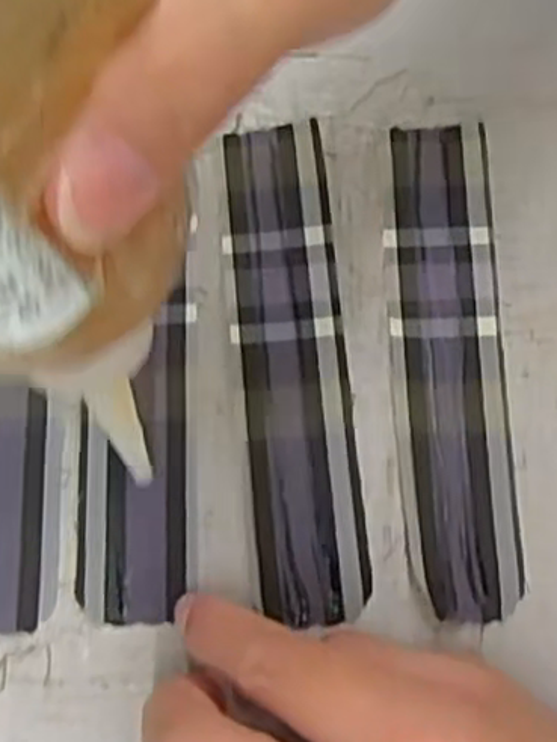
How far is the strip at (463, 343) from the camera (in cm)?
27.5
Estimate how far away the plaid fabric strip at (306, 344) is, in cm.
27.5
